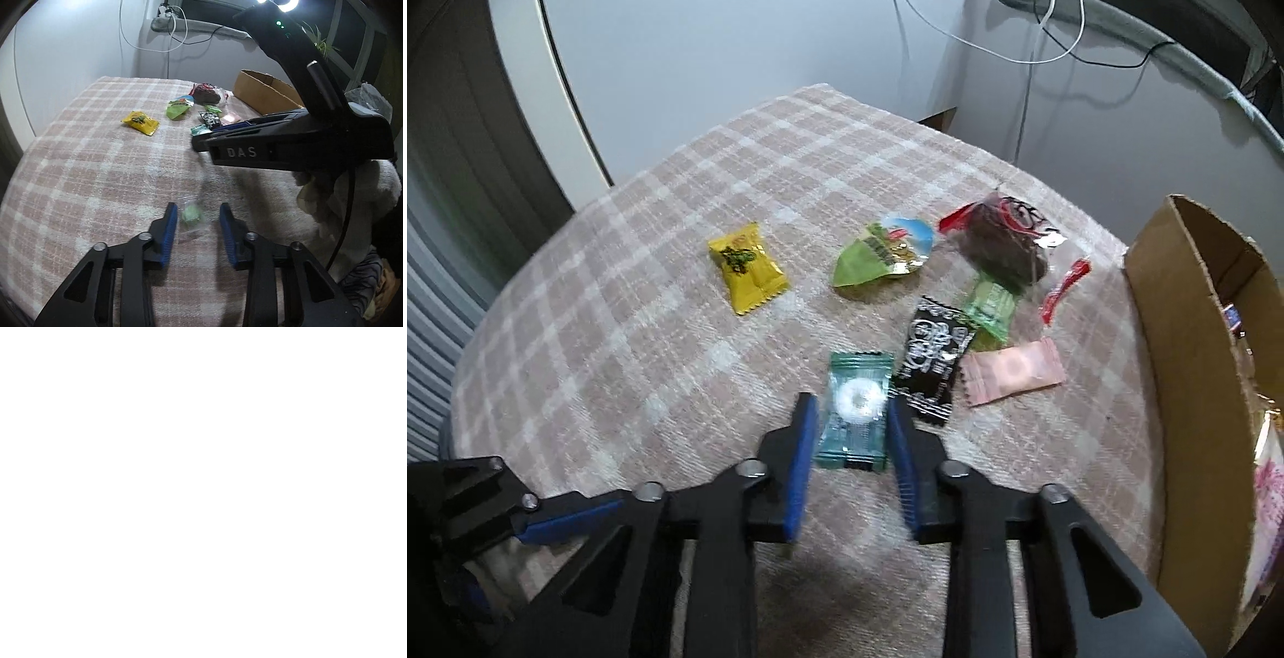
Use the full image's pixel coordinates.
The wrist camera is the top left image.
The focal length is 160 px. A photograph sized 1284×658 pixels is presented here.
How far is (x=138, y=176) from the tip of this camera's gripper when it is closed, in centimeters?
6.2

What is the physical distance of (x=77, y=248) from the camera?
0.258 feet

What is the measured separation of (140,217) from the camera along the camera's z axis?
11.1cm

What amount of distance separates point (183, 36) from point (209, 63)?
177 mm

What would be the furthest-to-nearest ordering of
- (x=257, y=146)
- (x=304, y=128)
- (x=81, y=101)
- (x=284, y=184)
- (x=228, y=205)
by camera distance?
(x=81, y=101), (x=284, y=184), (x=228, y=205), (x=257, y=146), (x=304, y=128)

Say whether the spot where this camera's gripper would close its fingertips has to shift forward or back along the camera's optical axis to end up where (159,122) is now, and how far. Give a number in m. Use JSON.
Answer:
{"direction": "forward", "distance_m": 0.069}

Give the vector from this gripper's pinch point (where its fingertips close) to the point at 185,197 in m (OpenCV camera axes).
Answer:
(-0.011, -0.009, 0.001)

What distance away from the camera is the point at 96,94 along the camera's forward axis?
0.753 ft

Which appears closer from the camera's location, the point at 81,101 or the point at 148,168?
the point at 148,168

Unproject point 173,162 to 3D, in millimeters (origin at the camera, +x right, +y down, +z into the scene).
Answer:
(-25, -5, 155)

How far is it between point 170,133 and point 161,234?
133 millimetres

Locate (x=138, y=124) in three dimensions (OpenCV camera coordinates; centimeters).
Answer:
(-7.4, -5.4, 17.7)

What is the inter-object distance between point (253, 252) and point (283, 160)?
51 mm

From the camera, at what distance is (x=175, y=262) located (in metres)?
0.093

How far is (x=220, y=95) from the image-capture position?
248 millimetres

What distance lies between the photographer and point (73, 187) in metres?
0.110

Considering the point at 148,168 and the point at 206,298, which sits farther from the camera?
the point at 148,168

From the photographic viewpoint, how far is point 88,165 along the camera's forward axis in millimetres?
130

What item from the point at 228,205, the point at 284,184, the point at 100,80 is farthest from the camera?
the point at 100,80

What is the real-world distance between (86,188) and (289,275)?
0.165 meters

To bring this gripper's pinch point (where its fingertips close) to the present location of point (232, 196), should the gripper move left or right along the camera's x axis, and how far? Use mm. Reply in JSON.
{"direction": "right", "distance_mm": 32}

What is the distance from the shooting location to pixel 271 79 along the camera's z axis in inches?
13.99

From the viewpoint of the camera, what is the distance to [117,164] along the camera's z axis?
139mm

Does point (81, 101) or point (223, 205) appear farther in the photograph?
point (81, 101)

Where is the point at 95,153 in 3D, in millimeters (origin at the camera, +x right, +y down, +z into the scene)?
(-114, -16, 143)

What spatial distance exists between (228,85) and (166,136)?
65.2 centimetres

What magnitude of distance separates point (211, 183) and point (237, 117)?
14.8 cm
